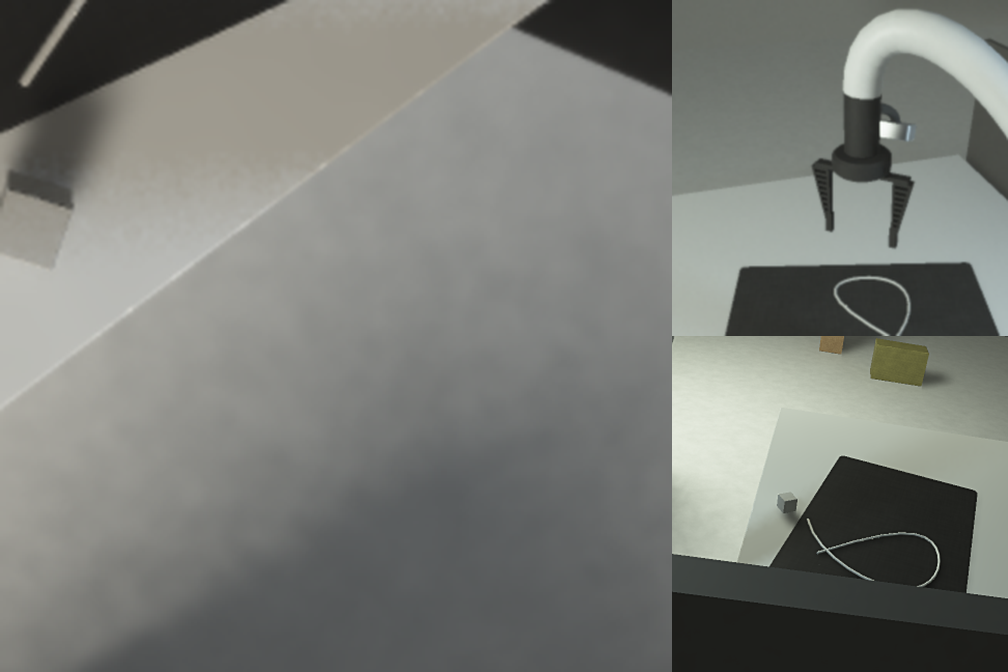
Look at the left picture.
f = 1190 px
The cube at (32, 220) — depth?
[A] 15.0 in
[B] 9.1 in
[A] 15.0 in
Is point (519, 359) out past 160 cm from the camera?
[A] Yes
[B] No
[B] No
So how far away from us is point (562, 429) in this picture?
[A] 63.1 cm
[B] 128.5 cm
[B] 128.5 cm
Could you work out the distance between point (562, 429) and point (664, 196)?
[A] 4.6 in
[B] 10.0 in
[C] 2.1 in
[B] 10.0 in
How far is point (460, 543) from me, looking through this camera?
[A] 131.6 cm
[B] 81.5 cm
[A] 131.6 cm
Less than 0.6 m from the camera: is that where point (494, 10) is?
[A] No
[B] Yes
[B] Yes
